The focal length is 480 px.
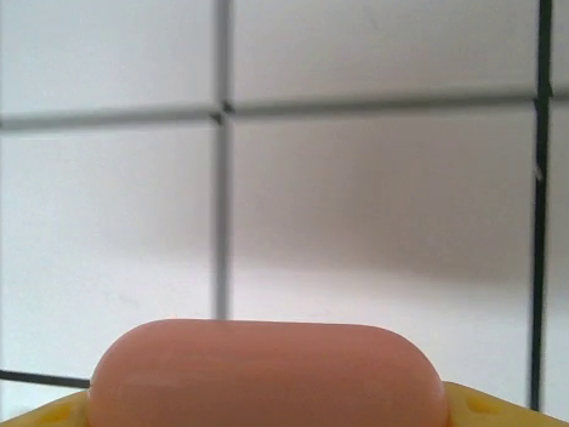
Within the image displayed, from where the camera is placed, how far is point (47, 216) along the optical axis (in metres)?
0.180

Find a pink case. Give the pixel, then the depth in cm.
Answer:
(267, 419), 6.8 cm

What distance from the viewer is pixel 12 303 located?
183 millimetres

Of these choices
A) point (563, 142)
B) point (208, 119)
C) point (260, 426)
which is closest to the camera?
point (260, 426)

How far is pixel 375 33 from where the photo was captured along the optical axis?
159mm

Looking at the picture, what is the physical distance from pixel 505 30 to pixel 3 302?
0.669 ft

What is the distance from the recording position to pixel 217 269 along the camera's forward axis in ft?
0.547

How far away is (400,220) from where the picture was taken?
0.156 metres

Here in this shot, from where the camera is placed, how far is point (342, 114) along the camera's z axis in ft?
0.525

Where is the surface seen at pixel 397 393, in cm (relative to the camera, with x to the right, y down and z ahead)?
(1.7, 2.7, 7.0)

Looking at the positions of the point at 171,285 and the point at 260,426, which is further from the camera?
the point at 171,285

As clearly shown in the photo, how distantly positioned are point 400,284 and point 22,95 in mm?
159

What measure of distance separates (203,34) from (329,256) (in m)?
0.089

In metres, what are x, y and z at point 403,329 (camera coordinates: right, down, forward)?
(0.038, 0.037, 0.155)

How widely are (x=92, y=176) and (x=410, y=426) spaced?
0.148 meters

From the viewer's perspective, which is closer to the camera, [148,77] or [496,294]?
[496,294]

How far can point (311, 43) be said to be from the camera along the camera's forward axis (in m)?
0.163

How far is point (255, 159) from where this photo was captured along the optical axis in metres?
0.165
